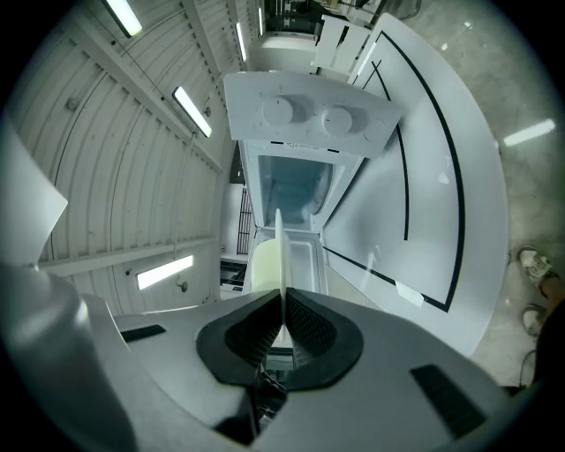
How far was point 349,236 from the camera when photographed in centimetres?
29.8

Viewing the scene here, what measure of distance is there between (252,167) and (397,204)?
0.876 ft

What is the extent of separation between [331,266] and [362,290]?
0.535ft

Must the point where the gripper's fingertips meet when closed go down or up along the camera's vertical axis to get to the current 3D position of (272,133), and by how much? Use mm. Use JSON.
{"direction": "up", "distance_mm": 181}

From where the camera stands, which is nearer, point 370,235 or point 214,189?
point 370,235

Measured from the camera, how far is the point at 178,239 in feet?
6.801

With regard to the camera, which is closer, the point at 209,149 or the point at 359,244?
the point at 359,244

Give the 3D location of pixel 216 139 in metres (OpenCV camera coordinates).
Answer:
(-1.694, -2.101, 2.742)

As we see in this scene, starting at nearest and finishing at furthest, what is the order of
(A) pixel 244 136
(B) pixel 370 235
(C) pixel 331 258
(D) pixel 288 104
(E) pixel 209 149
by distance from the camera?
1. (D) pixel 288 104
2. (A) pixel 244 136
3. (B) pixel 370 235
4. (C) pixel 331 258
5. (E) pixel 209 149

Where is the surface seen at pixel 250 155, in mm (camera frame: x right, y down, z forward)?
(-66, -130, 230)

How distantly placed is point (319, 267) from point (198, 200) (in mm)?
3038

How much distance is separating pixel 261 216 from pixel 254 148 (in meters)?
0.226

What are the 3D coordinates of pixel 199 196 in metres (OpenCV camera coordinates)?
(-1.894, -0.627, 2.621)

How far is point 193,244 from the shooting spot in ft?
7.562

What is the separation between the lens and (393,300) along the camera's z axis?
5.57 inches

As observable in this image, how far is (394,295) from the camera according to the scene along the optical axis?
0.143 metres

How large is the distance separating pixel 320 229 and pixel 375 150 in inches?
12.55

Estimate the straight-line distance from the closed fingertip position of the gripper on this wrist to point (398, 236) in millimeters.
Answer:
178

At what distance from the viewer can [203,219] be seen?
2875 millimetres

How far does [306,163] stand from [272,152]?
336mm

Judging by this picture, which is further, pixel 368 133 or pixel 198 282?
pixel 198 282

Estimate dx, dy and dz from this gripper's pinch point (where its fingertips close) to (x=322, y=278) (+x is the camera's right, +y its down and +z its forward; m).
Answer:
(0.120, 0.109, 0.266)

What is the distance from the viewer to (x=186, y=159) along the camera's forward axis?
189.3 centimetres

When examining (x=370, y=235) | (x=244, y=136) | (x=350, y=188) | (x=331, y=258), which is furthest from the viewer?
(x=331, y=258)

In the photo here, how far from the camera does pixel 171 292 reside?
1.821 metres

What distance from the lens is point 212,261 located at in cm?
332.0

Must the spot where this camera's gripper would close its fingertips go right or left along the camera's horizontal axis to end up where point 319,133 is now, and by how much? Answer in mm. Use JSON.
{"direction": "right", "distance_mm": 55}
